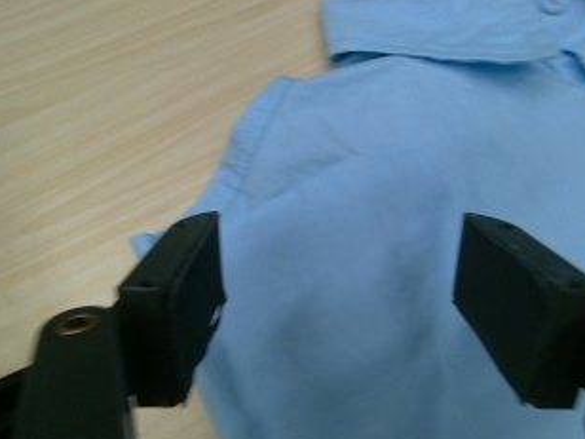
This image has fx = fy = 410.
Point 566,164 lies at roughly 5.4in from the camera.
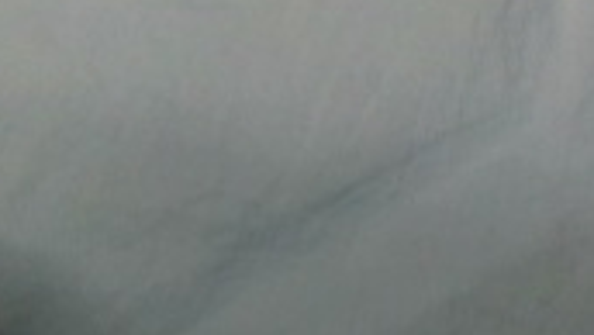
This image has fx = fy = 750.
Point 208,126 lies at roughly 4.5in from the camera.
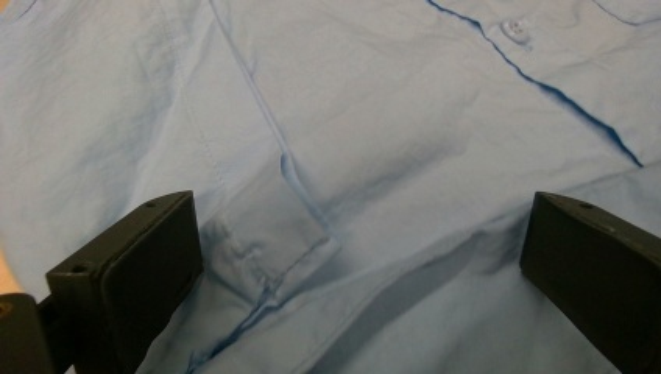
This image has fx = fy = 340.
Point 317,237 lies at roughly 4.7in from the camera.
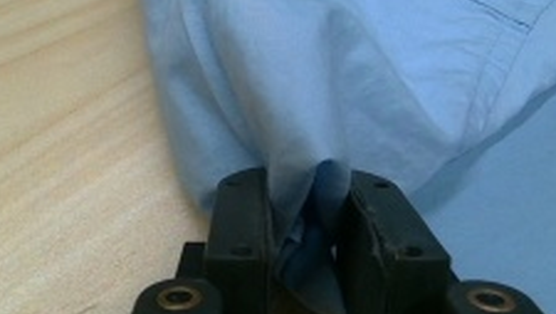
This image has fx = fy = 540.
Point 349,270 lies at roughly 3.4in from the camera.
